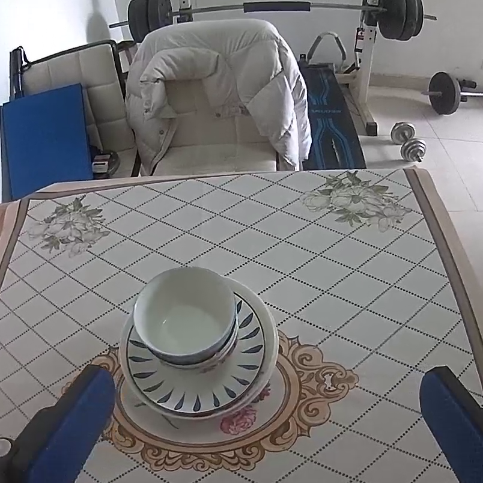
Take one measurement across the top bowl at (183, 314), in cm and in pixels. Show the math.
Physical span ≈ 11.5 cm
Edge pixels: (149, 348), (225, 279)
Apparent span = √((225 - 149)² + (348 - 279)²) = 103 px
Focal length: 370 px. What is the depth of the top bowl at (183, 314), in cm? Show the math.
Depth = focal length · physical span / apparent span = 370 · 11.5 / 103 = 41.3 cm
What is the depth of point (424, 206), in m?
0.621
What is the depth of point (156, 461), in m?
0.397
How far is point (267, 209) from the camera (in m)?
0.623
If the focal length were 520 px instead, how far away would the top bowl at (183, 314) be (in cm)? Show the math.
Depth = focal length · physical span / apparent span = 520 · 11.5 / 103 = 58.1 cm
